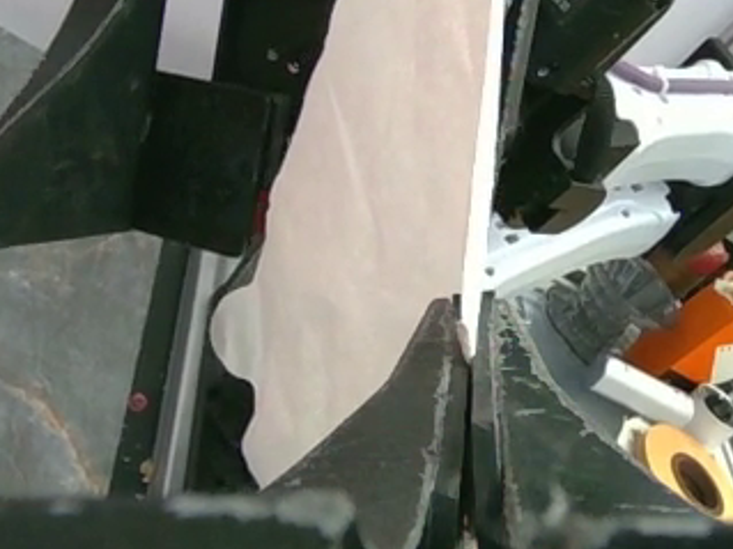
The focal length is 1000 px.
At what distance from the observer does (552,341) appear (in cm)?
87.8

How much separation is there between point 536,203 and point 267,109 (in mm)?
145

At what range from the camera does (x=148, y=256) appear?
2.100 ft

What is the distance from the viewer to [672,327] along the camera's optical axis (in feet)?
2.93

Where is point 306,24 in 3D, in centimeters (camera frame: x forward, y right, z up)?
(29.3, -1.7, 7.4)

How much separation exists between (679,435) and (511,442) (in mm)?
821

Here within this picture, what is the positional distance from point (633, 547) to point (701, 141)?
51.1 cm

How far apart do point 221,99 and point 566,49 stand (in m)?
0.12

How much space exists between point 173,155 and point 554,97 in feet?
0.51

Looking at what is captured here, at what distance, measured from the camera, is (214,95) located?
0.29m

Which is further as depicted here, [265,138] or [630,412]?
[630,412]

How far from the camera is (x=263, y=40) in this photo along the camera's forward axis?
0.984 ft

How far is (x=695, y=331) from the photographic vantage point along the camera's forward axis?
2.872 ft

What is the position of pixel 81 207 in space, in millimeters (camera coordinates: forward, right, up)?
(285, -78, 19)

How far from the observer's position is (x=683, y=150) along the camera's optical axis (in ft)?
1.66

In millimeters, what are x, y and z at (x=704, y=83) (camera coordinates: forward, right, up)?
(519, 184, 104)

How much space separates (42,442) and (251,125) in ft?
0.92

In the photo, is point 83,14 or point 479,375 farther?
point 83,14

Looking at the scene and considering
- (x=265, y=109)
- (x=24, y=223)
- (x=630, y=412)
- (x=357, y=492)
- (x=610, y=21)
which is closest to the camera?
(x=357, y=492)

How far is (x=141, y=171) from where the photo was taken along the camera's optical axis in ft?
1.00

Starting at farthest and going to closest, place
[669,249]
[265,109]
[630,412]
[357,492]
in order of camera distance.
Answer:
[630,412]
[669,249]
[265,109]
[357,492]

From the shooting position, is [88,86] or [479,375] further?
[88,86]

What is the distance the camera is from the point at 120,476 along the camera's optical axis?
528 mm
